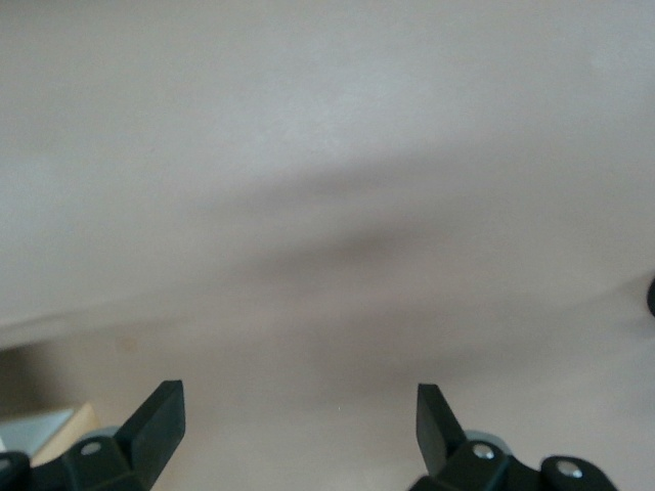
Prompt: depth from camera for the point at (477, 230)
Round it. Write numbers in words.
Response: Twenty inches

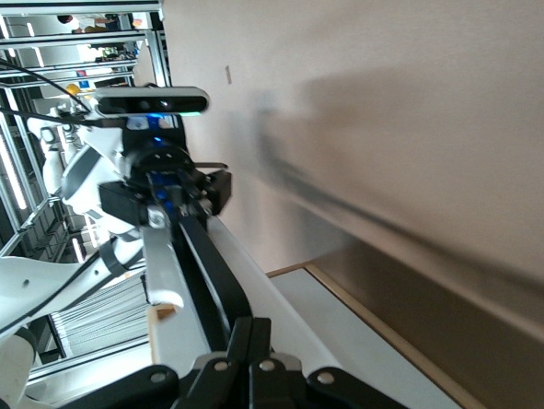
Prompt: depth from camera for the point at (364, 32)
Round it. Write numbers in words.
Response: Ten inches

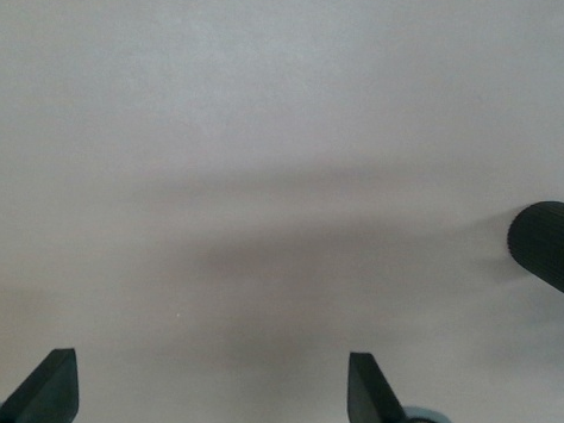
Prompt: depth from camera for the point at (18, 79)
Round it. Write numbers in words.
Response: Twenty-one inches

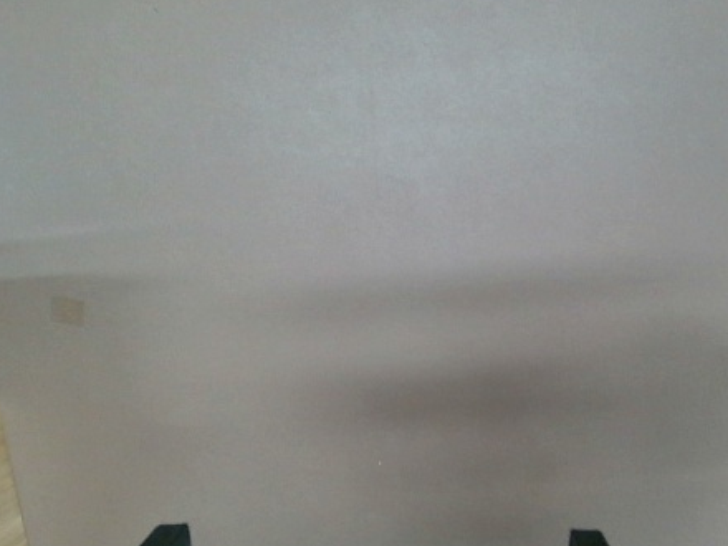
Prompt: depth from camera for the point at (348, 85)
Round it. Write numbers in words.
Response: Twenty-one inches

